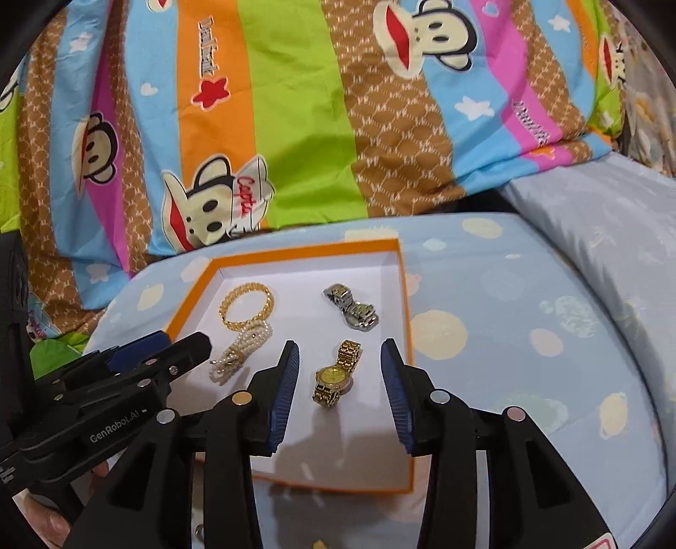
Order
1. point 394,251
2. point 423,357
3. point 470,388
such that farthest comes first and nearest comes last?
1. point 394,251
2. point 423,357
3. point 470,388

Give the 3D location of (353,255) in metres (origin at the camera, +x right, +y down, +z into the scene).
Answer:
(0.014, -0.028, 0.252)

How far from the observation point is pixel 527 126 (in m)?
0.30

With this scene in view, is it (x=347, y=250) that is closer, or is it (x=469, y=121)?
(x=347, y=250)

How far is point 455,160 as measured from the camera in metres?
0.31

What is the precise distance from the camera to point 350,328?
0.21 meters

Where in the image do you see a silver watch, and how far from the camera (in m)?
(353,306), 0.214 m

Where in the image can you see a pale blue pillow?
[613,236]

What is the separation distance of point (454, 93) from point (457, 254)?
11.42 inches

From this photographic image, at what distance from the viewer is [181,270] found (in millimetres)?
331

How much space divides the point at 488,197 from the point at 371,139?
0.19 metres

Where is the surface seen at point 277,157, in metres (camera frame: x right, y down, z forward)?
(-0.092, -0.187, 0.346)

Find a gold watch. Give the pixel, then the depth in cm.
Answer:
(336, 373), 16.8 cm

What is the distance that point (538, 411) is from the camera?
0.12 meters

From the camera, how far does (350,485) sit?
11.8 cm

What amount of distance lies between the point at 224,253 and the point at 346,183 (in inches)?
7.63

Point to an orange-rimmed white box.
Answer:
(404, 295)

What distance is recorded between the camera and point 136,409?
0.234ft

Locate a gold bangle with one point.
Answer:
(247, 304)

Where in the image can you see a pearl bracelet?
[241,348]

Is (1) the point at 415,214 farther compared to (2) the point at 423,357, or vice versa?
(1) the point at 415,214

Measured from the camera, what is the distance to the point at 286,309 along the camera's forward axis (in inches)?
9.26

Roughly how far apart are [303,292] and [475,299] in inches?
6.17
